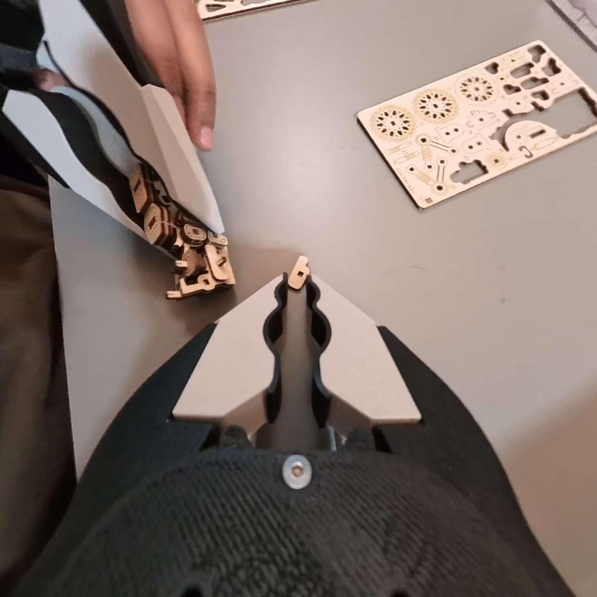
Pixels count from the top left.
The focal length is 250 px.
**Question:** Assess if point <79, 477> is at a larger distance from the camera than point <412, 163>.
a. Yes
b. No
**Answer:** b

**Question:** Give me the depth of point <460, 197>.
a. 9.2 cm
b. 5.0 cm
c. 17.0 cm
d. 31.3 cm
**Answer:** c

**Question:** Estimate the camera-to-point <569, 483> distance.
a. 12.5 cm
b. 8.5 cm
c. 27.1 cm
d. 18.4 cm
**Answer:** a

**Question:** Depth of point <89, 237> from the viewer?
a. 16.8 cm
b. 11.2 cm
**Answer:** a

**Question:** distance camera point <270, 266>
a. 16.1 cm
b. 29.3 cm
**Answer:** a

